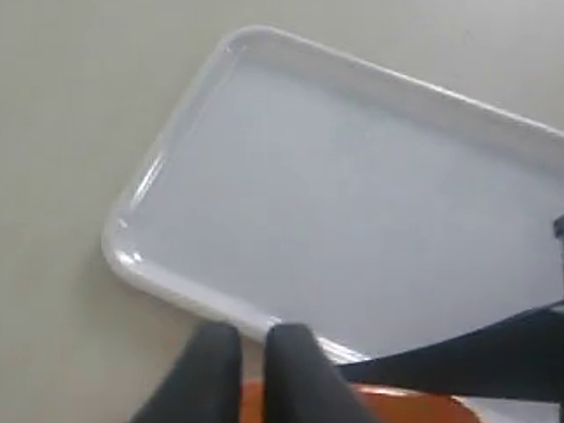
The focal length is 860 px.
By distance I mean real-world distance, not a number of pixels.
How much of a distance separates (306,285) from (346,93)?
0.127m

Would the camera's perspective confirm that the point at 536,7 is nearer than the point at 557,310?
No

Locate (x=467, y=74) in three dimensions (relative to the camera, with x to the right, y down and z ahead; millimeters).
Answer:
(110, -82, 514)

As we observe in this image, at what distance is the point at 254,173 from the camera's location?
46.9 centimetres

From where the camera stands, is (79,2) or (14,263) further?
(79,2)

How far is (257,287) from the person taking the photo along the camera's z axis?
434 mm

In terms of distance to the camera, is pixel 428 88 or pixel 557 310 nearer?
pixel 557 310

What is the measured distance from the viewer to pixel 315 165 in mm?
475

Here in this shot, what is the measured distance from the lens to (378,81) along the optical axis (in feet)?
1.652

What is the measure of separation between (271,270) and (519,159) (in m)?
0.157

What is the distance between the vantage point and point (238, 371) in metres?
0.104

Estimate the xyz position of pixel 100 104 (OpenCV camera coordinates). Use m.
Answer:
(-0.103, -0.061, 0.484)

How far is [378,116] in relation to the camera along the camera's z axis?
0.495 metres

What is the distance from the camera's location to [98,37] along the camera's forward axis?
0.508 metres

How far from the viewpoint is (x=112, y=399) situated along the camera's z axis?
40.0cm

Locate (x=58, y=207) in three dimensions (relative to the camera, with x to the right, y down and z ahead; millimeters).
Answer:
(-117, -2, 449)

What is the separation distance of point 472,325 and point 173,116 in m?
0.196

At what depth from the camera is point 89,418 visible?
15.57 inches

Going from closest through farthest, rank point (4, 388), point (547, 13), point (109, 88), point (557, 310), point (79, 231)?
point (557, 310) < point (4, 388) < point (79, 231) < point (109, 88) < point (547, 13)

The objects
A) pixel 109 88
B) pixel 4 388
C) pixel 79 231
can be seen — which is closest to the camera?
pixel 4 388

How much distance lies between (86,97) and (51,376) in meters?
0.164

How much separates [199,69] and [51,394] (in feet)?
0.666

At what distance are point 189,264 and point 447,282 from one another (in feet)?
0.436
